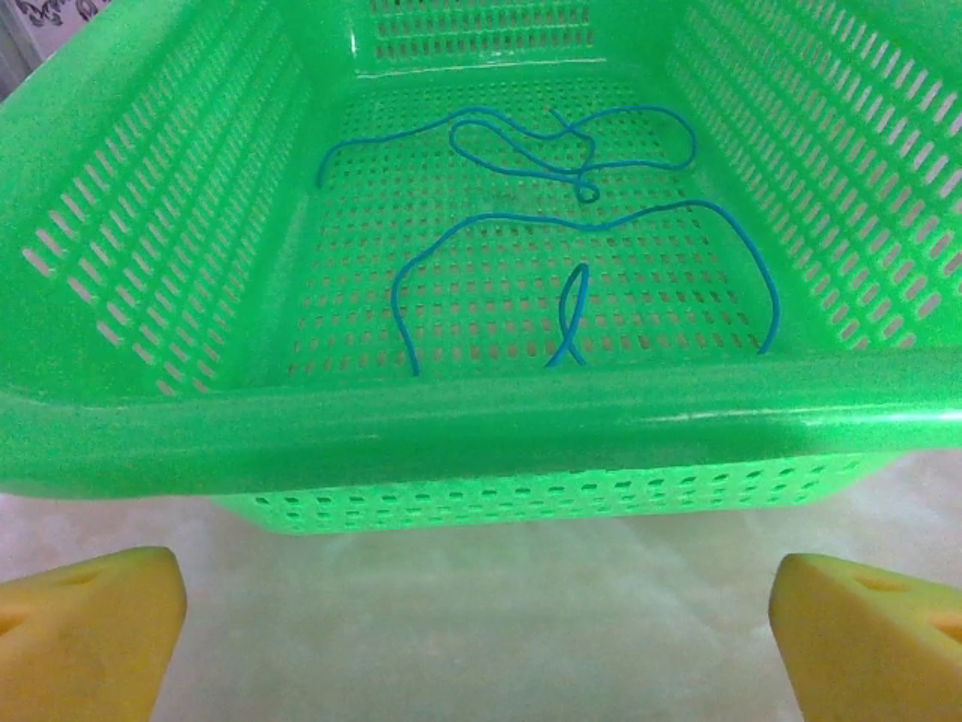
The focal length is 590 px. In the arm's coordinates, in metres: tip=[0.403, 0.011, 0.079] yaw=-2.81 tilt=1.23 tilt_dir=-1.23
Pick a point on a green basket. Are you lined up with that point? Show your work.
Green basket: at (202, 342)
Where the gripper would land if it went straight down: (480, 700)
Gap right in the picture ≈ -0.089 m
Gap up in the picture ≈ 0.096 m
Picture right, in the arm's axes = (cos(yaw), sin(yaw)) = (cos(-2.81), sin(-2.81)) = (-0.946, -0.326)
Picture up, in the arm's axes = (-sin(yaw), cos(yaw)) = (0.326, -0.946)
Move = gap right * picture right + gap up * picture up = -0.089 * (-0.946, -0.326) + 0.096 * (0.326, -0.946) = (0.115, -0.062) m
Goal = tip + move = (0.403, 0.011) + (0.115, -0.062) = (0.518, -0.051) m
Distance to move = sqrt(0.115^2 + (-0.062)^2) = 0.131 m
Lined up (within 0.02 m)? 0.131 >= 0.02, so no
